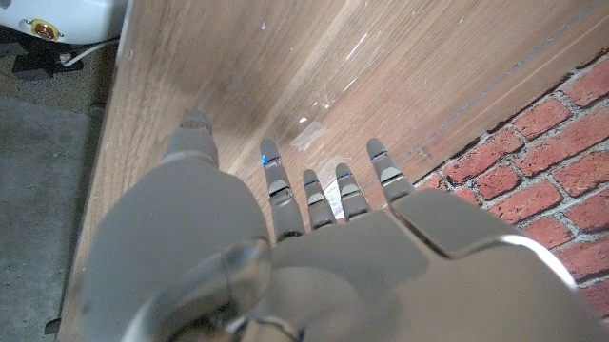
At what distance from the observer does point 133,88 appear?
13.7cm

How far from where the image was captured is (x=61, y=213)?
92.9cm

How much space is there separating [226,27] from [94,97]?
3.894 ft

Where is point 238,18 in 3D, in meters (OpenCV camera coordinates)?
(-0.038, -0.090, 0.131)

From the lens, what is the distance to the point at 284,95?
7.58 inches

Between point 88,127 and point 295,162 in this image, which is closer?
point 295,162

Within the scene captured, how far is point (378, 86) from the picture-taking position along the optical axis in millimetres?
239

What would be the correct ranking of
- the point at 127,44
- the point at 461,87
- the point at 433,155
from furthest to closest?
the point at 433,155, the point at 461,87, the point at 127,44

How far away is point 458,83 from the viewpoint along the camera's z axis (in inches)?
12.14

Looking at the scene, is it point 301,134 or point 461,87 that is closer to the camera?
point 301,134

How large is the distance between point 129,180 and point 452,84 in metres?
0.409

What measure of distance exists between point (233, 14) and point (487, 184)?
700mm

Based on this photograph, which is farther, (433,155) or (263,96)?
(433,155)

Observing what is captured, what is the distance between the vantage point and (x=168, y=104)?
0.506 feet

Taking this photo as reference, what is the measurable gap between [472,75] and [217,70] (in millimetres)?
354

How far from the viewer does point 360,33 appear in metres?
0.176

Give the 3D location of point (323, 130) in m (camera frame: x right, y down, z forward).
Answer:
(0.028, -0.052, 0.259)

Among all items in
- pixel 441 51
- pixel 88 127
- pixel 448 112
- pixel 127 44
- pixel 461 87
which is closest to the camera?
pixel 127 44

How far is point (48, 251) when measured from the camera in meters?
0.920

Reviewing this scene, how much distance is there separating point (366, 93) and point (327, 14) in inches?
4.16

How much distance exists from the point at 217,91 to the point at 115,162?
0.332ft

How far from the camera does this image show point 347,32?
0.171 m

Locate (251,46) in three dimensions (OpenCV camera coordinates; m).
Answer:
(-0.034, -0.083, 0.147)
